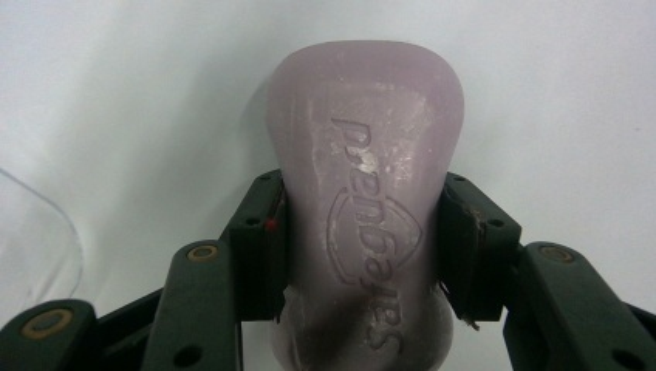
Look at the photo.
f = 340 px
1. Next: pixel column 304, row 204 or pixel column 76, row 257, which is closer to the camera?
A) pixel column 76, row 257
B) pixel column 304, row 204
B)
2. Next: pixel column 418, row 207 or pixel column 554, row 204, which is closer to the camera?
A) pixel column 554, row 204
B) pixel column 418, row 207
B)
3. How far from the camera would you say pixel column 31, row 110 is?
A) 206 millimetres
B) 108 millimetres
B)
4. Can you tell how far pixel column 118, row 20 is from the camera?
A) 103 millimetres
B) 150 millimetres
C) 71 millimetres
A)
